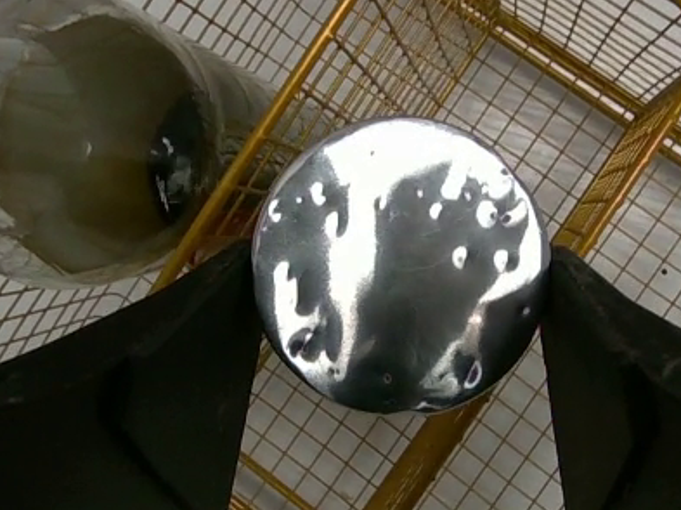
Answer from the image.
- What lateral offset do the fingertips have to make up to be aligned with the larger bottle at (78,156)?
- 6.3 cm to the left, approximately.
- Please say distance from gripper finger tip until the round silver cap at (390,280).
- About 2.5 cm straight-line.
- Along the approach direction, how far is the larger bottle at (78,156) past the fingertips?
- Approx. 0.6 cm.
